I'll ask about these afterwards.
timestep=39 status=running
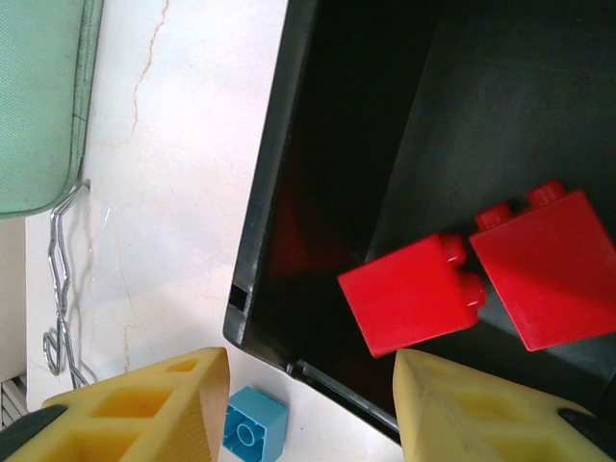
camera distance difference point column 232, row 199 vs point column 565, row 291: 0.116 m
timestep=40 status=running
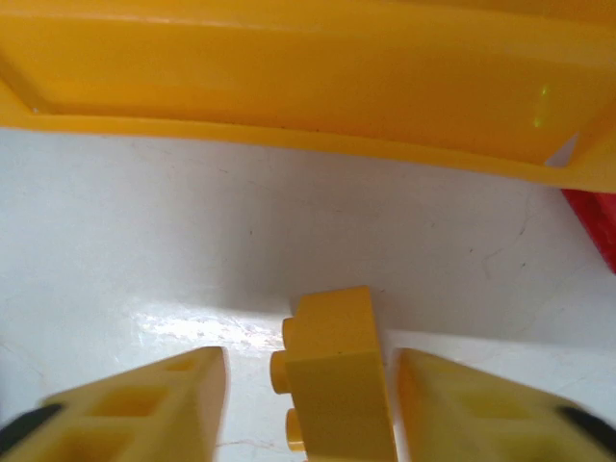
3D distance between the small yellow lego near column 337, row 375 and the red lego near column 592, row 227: 0.072 m
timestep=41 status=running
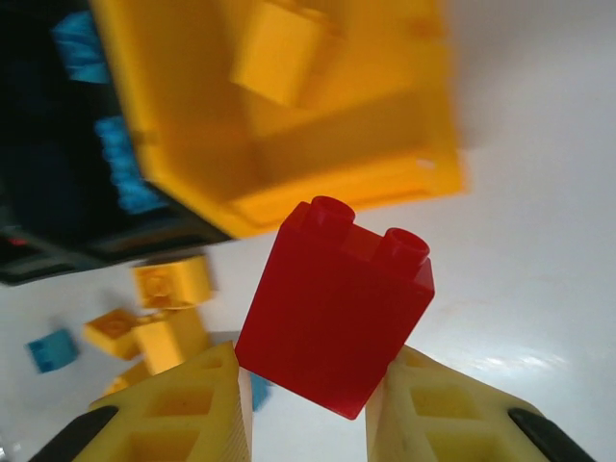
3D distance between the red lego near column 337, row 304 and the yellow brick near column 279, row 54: 0.137 m
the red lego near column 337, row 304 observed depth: 0.078 m
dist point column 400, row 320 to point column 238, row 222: 0.127 m
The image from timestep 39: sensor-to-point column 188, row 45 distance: 0.224 m
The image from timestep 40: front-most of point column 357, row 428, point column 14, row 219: point column 357, row 428
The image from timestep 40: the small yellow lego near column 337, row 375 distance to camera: 0.075 m
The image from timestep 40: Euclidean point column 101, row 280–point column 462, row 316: 0.105 m
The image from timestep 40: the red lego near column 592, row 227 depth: 0.091 m
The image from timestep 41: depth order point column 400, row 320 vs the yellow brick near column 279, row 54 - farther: the yellow brick near column 279, row 54
